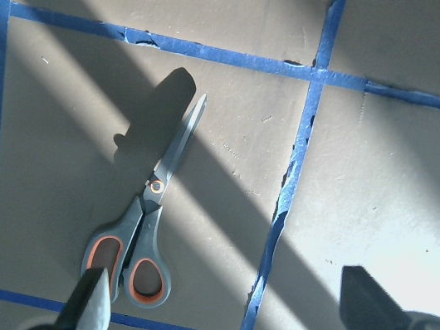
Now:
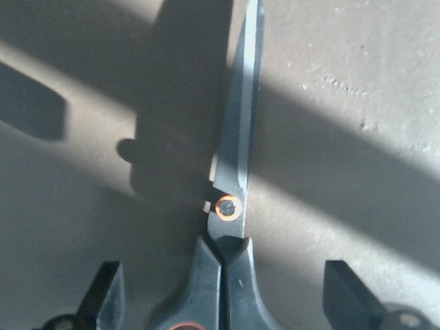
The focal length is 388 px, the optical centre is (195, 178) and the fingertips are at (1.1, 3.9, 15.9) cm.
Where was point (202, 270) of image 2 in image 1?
[132, 213]
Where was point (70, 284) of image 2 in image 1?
[61, 195]
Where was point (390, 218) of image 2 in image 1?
[232, 221]
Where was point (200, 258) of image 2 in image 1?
[134, 206]
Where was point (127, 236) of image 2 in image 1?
[101, 181]
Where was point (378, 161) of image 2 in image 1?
[235, 191]
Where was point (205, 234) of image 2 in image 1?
[141, 195]
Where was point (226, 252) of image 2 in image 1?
[147, 208]
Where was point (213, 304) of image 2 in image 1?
[131, 232]
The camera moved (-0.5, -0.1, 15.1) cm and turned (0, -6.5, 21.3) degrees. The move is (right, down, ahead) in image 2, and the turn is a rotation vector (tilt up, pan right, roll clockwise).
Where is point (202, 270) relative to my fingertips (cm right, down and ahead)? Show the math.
Same point in image 1: (132, 213)
Lens distortion: small
Corrected for the turn = (132, 213) rotated by (0, 6.5, -21.3) degrees = (192, 225)
Shift in y = 225 − 270 = -45 px
Pixels from centre = 225 − 178 = 47 px
Depth = (focal length × move down − pixels from centre × move ahead) ÷ shift = (388 × (-0.1) − 47 × 15.1) ÷ (-45) = (-38.8 − 709.7) ÷ (-45) = -748.5 ÷ (-45) = 16.6 cm
Right of the camera = (x − centre x) × depth ÷ focal length = (202 − 195) × 16.6 ÷ 388 = 0.3 cm
Down from the camera = (y − centre y) × depth ÷ focal length = (270 − 178) × 16.6 ÷ 388 = 3.9 cm
From the fingertips = (right, down, depth) − fingertips = (0.3, 3.9, 16.6) − (1.1, 3.9, 15.9) = (-0.8, 0.0, 0.7) cm
Between the fingers? maybe
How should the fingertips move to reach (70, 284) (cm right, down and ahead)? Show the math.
Same point in image 1: (61, 195)
Lens distortion: small
Corrected for the turn = (61, 195) rotated by (0, 6.5, -21.3) degrees = (122, 233)
Shift in x = 122 − 70 = 52 px
Pixels from centre = 122 − 195 = -73 px
Depth = (focal length × move right − pixels from centre × move ahead) ÷ shift = (388 × (-0.5) − (-73) × 15.1) ÷ 52 = (-194 − (-1102.3)) ÷ 52 = 908.3 ÷ 52 = 17.5 cm
Right of the camera = (x − centre x) × depth ÷ focal length = (70 − 195) × 17.5 ÷ 388 = -5.6 cm
Down from the camera = (y − centre y) × depth ÷ focal length = (284 − 178) × 17.5 ÷ 388 = 4.8 cm
From the fingertips = (right, down, depth) − fingertips = (-5.6, 4.8, 17.5) − (1.1, 3.9, 15.9) = (-6.7, 0.9, 1.6) cm
Between the fingers? no
